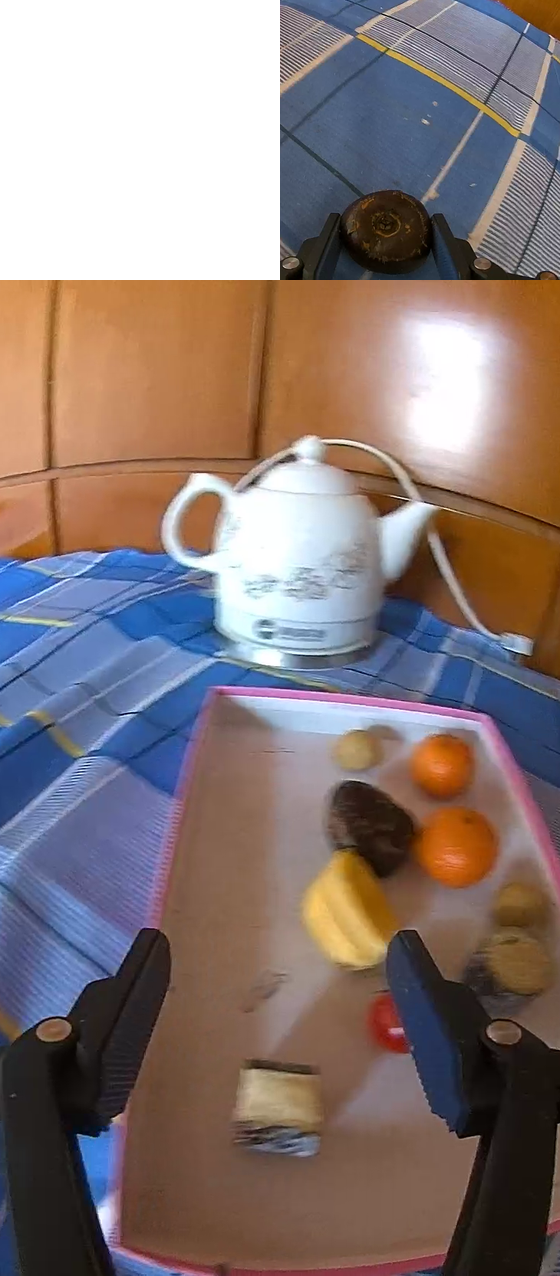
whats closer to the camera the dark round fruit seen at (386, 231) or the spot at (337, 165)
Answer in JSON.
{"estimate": "dark round fruit seen at (386, 231)"}
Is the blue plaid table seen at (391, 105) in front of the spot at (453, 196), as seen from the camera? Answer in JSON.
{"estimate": false}
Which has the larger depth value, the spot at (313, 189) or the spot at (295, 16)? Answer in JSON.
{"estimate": "spot at (295, 16)"}
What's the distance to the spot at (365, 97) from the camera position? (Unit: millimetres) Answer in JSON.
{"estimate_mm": 161}
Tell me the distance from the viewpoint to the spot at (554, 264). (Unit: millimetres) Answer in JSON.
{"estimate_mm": 128}
